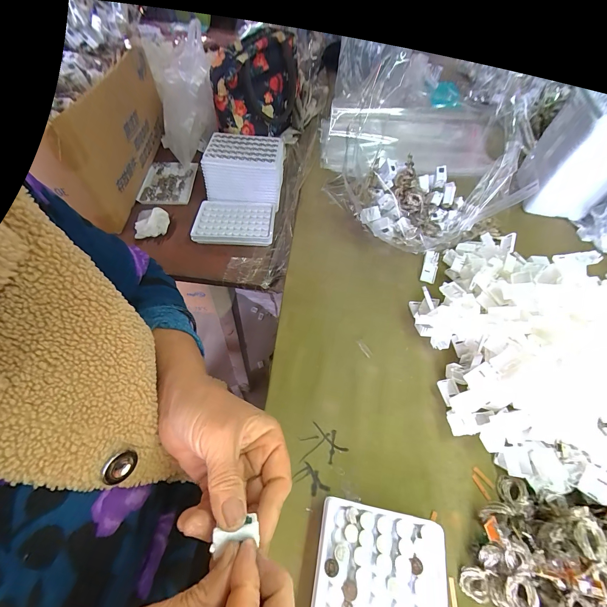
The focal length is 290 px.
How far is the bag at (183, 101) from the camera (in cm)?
55.2
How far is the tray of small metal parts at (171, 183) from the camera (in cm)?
56.7
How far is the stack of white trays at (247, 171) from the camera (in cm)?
52.5
